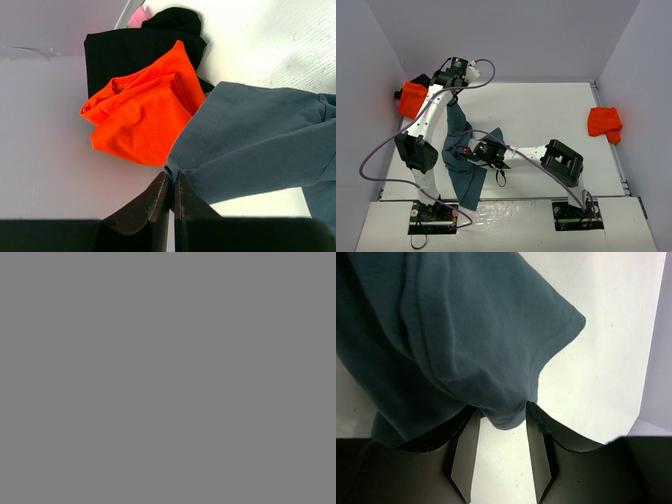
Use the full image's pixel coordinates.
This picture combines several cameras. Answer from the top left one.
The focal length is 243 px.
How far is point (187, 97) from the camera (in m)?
0.390
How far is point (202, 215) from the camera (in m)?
0.080
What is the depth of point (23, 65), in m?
0.457
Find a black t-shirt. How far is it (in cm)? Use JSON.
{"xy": [124, 48], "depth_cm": 39.0}
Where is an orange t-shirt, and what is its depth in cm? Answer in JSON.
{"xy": [141, 114], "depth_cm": 37.4}
